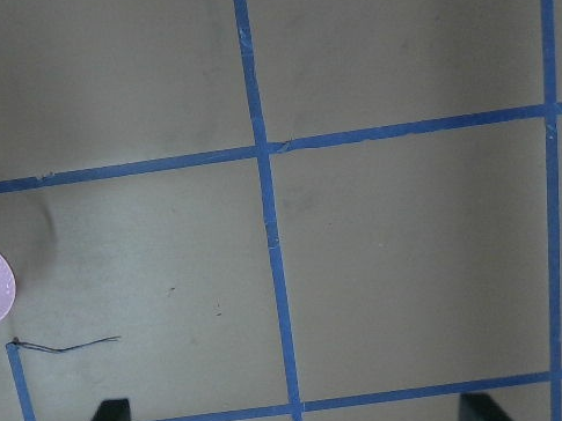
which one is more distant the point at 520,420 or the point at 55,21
the point at 520,420
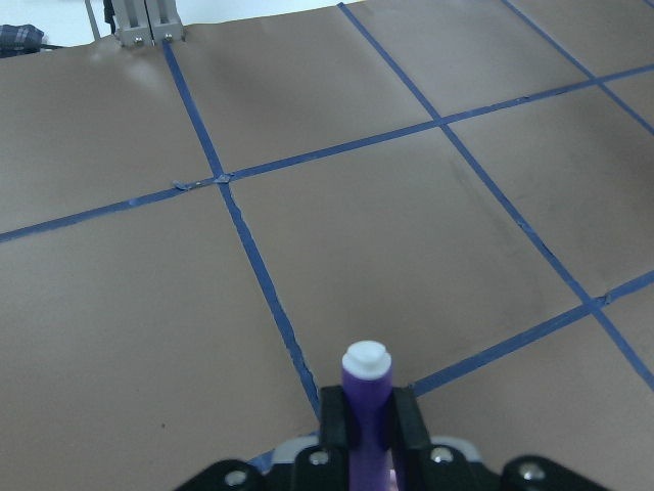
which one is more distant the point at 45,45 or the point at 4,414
the point at 45,45
